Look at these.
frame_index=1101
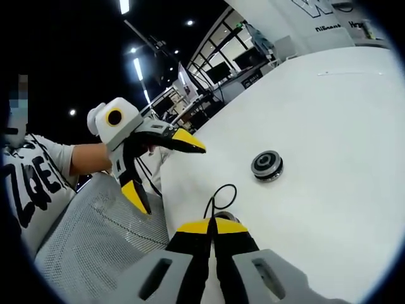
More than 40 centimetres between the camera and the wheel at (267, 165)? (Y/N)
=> N.
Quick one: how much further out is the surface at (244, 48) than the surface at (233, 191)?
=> The surface at (244, 48) sits 232.3 centimetres further back.
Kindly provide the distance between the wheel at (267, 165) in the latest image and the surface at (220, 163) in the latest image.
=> Around 12.7 centimetres.
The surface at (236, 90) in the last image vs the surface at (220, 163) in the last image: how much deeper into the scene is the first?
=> By about 173.0 centimetres.
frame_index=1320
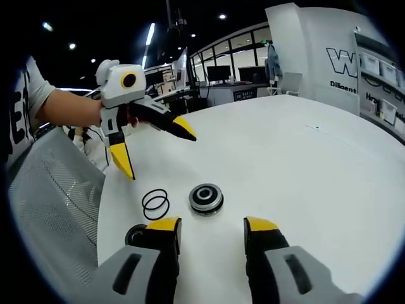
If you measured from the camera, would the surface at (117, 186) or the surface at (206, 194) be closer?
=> The surface at (206, 194) is nearer.
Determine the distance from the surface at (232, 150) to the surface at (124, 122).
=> About 22.6 centimetres apart.
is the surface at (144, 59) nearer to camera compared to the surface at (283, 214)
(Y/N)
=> N.
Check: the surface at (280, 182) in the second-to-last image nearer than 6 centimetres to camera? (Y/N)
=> N.
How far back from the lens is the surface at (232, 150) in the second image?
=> Close to 27.6 centimetres.
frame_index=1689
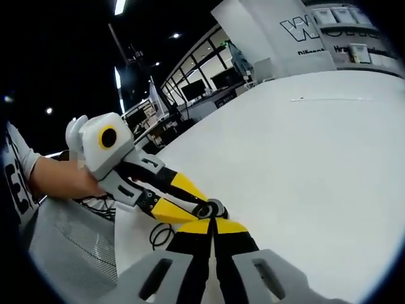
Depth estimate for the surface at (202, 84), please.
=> 244.7 centimetres.
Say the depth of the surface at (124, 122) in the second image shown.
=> Looks like 21.5 centimetres.
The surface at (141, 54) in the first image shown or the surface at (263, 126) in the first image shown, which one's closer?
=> That's the surface at (263, 126) in the first image shown.
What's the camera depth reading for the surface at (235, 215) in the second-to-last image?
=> It's 14.8 centimetres away.
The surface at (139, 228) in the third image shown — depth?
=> 19.1 centimetres or so.
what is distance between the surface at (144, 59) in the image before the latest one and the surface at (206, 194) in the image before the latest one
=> About 490.5 centimetres.
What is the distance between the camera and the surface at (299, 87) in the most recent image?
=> Estimated at 40.9 centimetres.
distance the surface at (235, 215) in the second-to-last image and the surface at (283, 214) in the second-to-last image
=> About 6.0 centimetres apart.
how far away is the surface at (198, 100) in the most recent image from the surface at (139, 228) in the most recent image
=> Somewhere around 251.1 centimetres.
